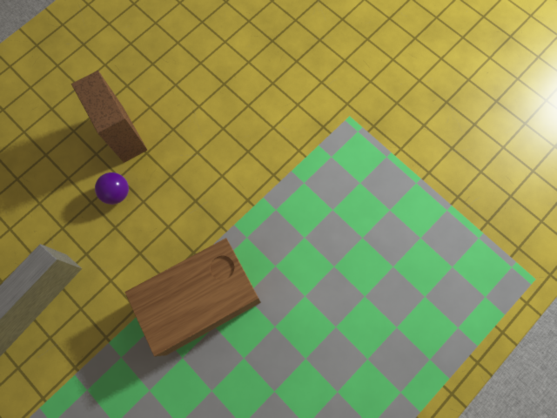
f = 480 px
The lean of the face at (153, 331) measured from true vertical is 90 degrees.
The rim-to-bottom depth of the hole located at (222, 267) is 0.3 centimetres.
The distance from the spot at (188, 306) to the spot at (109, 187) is 19.1 centimetres.
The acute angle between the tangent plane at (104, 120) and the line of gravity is 90 degrees.
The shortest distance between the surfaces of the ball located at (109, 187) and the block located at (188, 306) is 12.2 centimetres.
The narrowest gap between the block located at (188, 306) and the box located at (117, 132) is 17.9 centimetres.
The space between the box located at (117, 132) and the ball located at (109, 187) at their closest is 2.3 centimetres.
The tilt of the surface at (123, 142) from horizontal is 90 degrees.
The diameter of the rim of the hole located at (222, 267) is 2.9 centimetres.
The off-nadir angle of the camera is 16 degrees.
